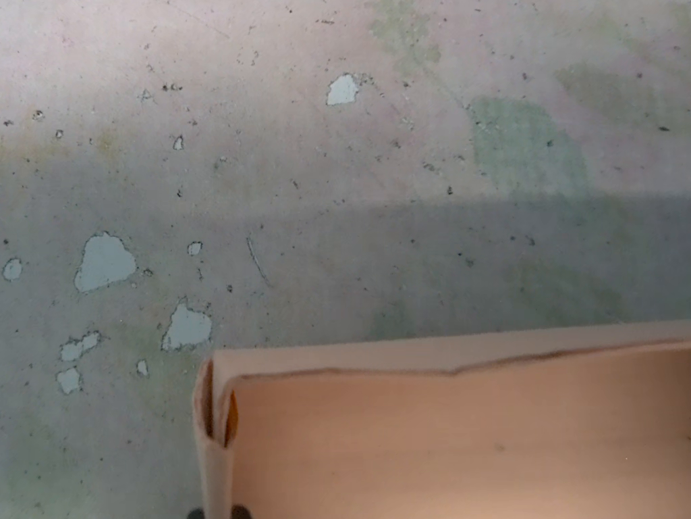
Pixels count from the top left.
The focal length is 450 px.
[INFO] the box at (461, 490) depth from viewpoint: 13.8 centimeters
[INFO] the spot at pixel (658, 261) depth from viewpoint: 18.1 centimeters
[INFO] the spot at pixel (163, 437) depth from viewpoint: 13.5 centimeters
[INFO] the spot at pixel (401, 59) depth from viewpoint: 17.5 centimeters
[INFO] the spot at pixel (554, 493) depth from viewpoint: 14.6 centimeters
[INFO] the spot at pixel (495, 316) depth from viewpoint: 16.6 centimeters
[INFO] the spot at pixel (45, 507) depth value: 12.3 centimeters
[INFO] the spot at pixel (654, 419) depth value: 15.4 centimeters
